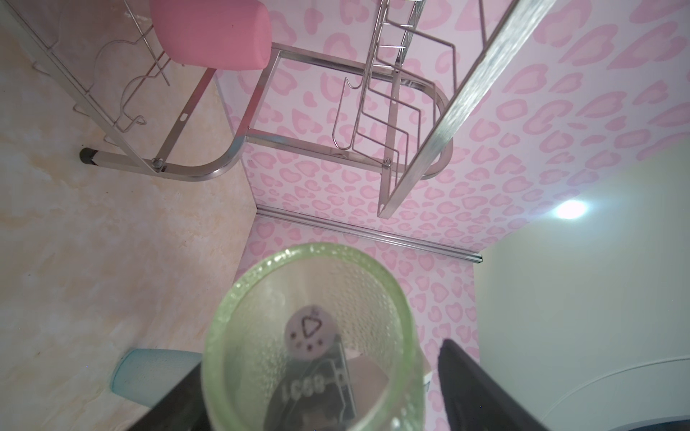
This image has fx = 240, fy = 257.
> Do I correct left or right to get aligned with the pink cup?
left
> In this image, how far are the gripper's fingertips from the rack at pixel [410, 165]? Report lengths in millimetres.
136
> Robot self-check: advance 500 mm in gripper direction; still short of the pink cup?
nope
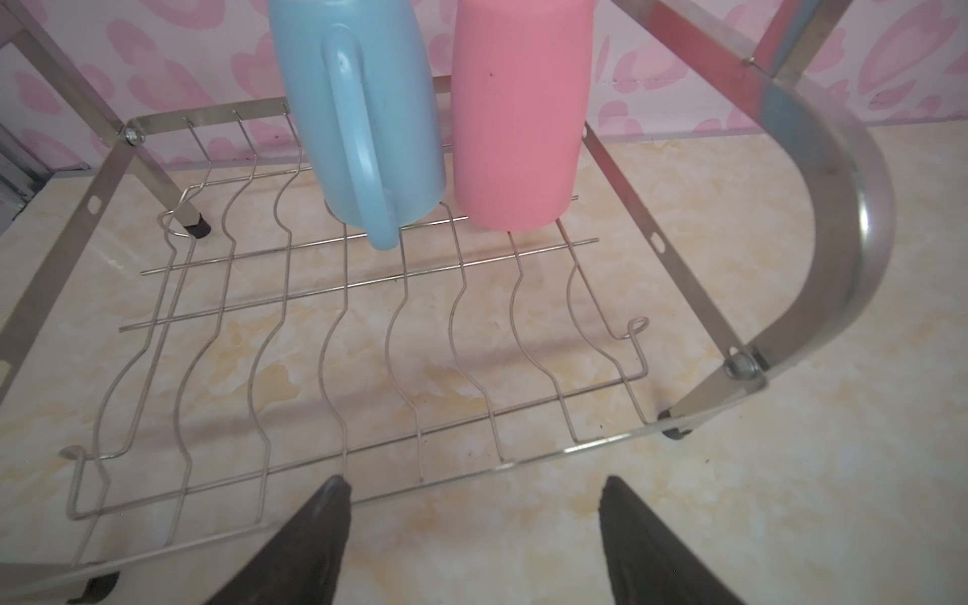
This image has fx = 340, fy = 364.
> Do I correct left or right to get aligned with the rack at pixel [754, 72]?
right
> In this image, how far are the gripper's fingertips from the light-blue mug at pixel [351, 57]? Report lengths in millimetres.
161
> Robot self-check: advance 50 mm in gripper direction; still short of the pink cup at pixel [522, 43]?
yep
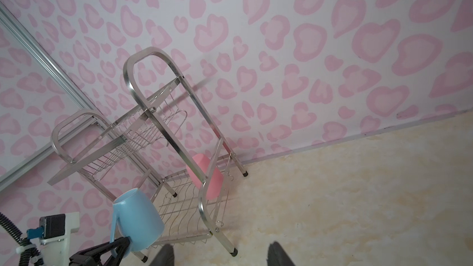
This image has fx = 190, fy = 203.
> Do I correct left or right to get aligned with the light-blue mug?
left
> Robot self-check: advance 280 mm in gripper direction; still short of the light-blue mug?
nope
